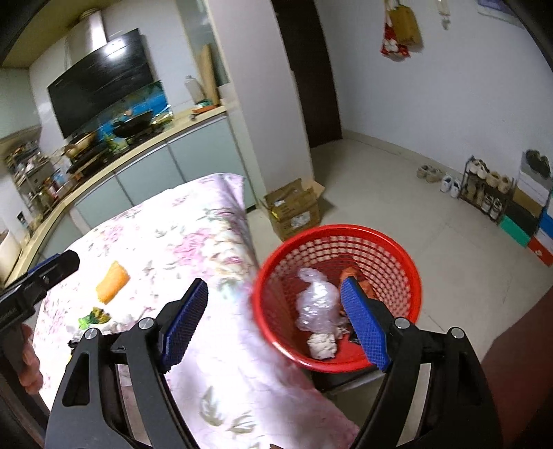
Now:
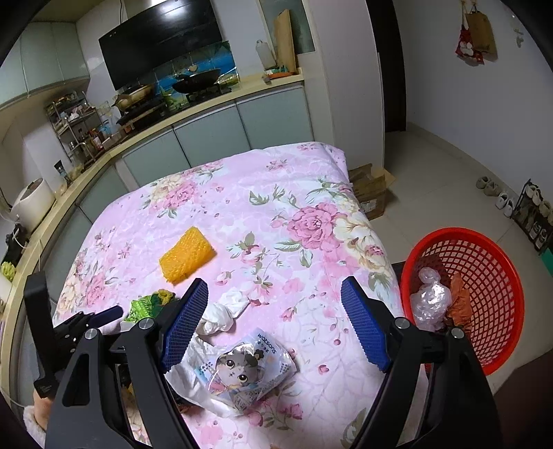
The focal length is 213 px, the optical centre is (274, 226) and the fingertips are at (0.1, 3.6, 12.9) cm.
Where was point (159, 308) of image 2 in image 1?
[93, 320]
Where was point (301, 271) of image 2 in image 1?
[176, 283]
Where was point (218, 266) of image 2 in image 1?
[131, 287]
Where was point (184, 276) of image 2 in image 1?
[111, 297]
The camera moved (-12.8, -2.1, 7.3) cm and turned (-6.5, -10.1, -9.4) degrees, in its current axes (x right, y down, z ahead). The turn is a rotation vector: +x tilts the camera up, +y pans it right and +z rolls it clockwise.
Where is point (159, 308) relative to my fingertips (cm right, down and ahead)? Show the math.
Same point in image 1: (93, 320)
Lens distortion: too large to triangulate
Depth by eye: about 20.8 cm
Right of the camera: about -13.4 cm
Down from the camera: about 9.5 cm
From the fingertips = (right, down, depth) - fingertips = (-13.4, 9.5, 20.8) - (0.1, 3.6, 12.9) = (-13.5, 5.9, 7.9) cm
Is that point where the fingertips would close? no
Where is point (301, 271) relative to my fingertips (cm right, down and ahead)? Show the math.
Same point in image 1: (176, 283)
Lens distortion: too large to triangulate
Depth by eye: about 22.8 cm
Right of the camera = (x - centre x) * depth / focal length = (301 - 274) * 22.8 / 213 = 2.9 cm
Down from the camera = (y - centre y) * depth / focal length = (271 - 226) * 22.8 / 213 = 4.8 cm
From the fingertips = (right, down, depth) - fingertips = (2.9, 4.8, 22.8) - (0.1, 3.6, 12.9) = (2.8, 1.2, 9.9) cm
Is that point where the fingertips would close? no
